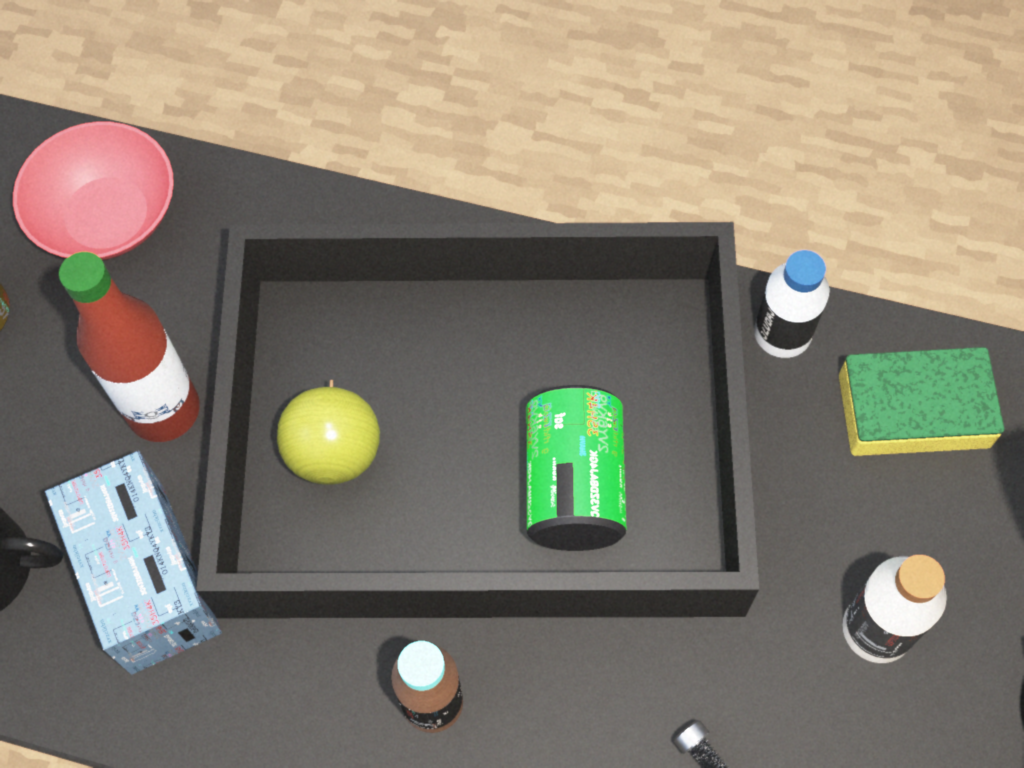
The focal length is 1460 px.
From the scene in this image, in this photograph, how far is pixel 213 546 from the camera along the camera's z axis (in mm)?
1054

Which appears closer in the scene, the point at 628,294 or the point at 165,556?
the point at 165,556

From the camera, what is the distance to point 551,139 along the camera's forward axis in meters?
2.013

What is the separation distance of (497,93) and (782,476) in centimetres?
104.3

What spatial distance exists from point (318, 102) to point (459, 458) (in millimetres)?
1022

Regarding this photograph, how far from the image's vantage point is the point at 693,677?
1.085 meters

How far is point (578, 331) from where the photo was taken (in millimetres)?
1200

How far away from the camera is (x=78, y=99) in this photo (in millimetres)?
2051

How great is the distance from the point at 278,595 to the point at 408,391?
0.697 ft

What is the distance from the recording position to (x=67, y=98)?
205.2 centimetres

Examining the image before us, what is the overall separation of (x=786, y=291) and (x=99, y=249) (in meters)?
0.572

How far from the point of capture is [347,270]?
1204 mm

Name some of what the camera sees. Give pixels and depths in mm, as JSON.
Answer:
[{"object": "bottle", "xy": [792, 305], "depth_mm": 1117}]

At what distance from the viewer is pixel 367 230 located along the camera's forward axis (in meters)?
1.158

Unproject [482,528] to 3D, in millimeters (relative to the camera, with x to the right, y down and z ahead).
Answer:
(-23, 112, 1132)

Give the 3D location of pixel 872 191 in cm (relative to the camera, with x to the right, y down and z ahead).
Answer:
(48.7, -26.0, 197.2)

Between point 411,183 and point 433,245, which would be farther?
point 411,183
